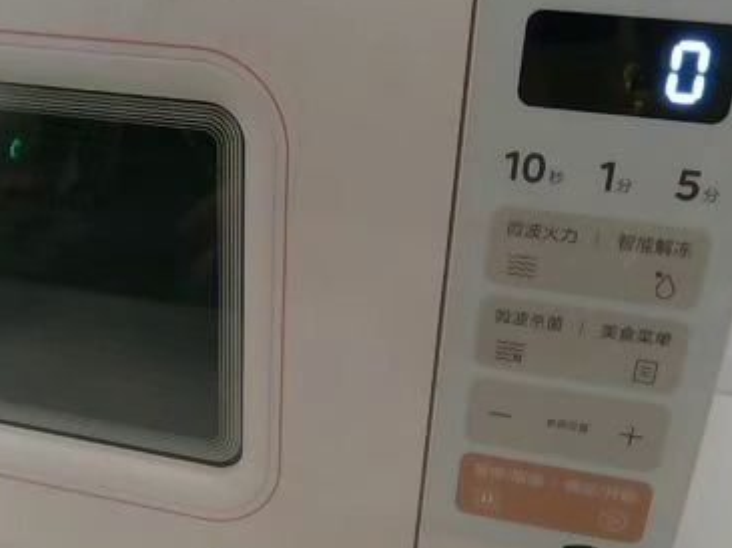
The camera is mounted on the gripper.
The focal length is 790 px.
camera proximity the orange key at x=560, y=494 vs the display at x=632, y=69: display
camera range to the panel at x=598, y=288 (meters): 0.22
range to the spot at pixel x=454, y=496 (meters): 0.25
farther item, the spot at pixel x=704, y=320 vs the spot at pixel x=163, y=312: spot at pixel x=163, y=312
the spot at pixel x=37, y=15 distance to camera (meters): 0.23
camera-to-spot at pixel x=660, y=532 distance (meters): 0.24
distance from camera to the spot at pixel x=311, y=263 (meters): 0.24
